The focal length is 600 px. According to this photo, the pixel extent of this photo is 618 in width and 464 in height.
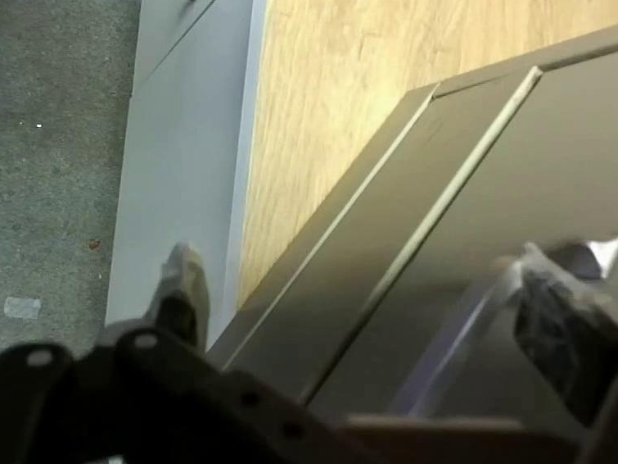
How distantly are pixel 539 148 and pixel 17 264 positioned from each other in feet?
3.34

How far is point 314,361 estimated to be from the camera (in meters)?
0.28

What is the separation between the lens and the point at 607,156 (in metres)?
0.24

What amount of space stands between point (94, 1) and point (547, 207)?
109.0 cm

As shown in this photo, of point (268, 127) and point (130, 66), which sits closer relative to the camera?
point (268, 127)

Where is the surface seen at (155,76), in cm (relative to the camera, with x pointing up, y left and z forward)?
(22.4, 22.2, 84.4)

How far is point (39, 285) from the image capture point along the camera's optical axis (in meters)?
1.08

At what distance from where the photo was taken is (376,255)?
11.94 inches

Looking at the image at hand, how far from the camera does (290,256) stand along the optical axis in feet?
1.24

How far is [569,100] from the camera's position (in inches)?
11.36

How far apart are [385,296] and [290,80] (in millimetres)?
188

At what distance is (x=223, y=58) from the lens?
0.53 m

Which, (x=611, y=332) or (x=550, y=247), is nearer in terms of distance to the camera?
(x=611, y=332)

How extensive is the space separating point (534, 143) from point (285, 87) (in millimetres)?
176

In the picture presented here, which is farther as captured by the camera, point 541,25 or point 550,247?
point 541,25

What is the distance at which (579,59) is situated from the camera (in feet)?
1.01

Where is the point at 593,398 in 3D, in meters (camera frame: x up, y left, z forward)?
(-0.035, -0.060, 0.137)
